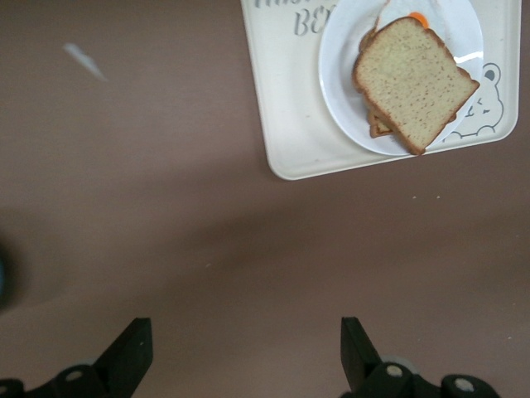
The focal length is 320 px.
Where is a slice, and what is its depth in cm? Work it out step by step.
Position in the image: (411, 82)
Endpoints: (372, 40), (449, 120)
Span in pixels = √((449 - 372)² + (120 - 40)²) = 111 px
Real span ≈ 13.9 cm
Depth = focal length · real span / span in pixels = 320 · 13.9 / 111 = 40.1 cm
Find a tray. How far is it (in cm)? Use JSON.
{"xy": [306, 145], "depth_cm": 43.6}
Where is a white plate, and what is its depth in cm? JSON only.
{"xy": [352, 18], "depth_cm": 41.2}
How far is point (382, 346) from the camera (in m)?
0.53
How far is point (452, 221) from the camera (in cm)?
49.7
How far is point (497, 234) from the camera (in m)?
0.52
